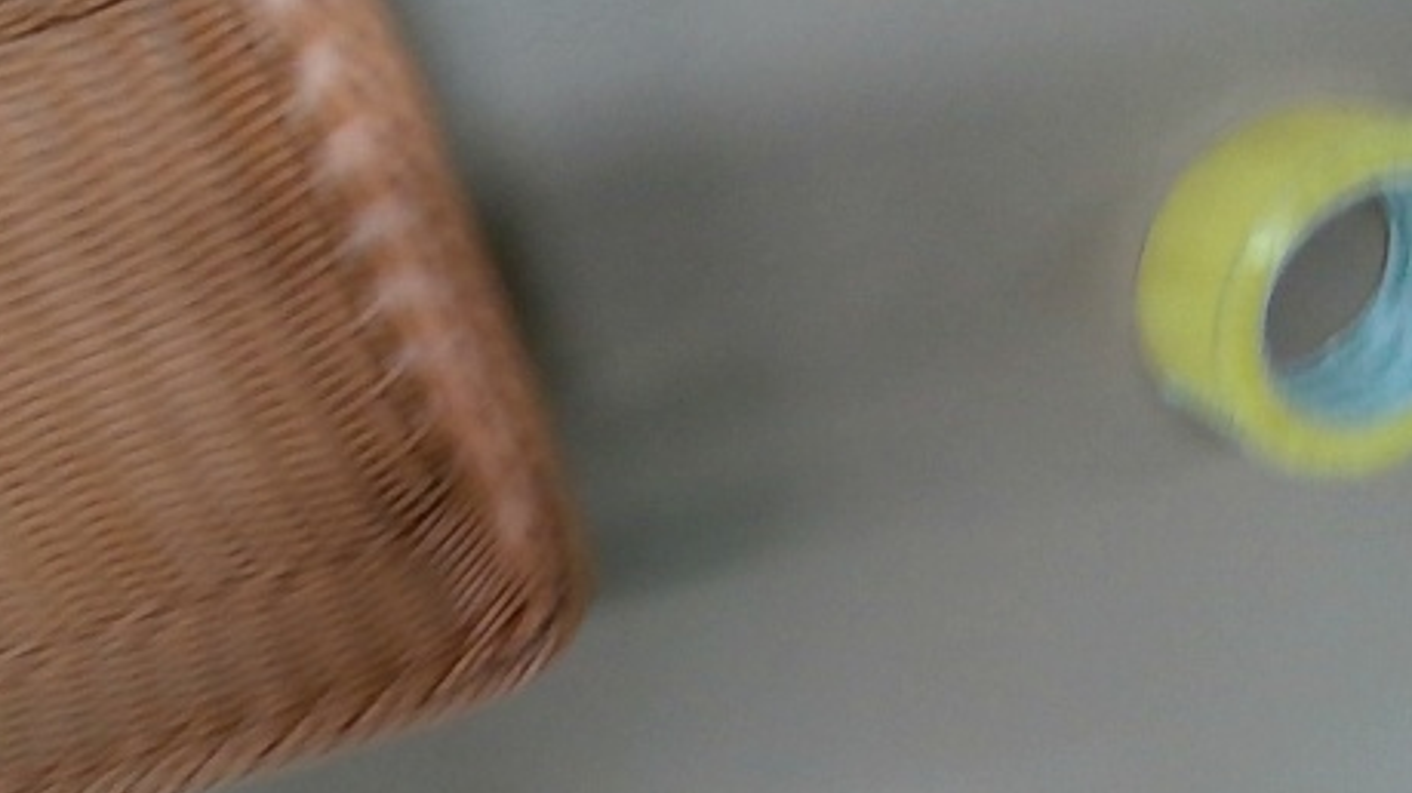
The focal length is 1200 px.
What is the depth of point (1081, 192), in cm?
38.2
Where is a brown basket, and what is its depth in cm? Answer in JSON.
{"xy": [112, 477], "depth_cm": 36.6}
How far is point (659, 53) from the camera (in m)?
0.34
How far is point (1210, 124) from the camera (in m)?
0.38
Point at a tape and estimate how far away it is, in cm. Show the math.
Position in the image: (1336, 413)
Opposite edges: (1314, 475), (1363, 109)
Span in the image = √((1363 - 1314)² + (475 - 109)²) = 369 px
Actual span ≈ 11.4 cm
Depth = focal length · actual span / span in the image = 1200 · 11.4 / 369 = 37.1 cm
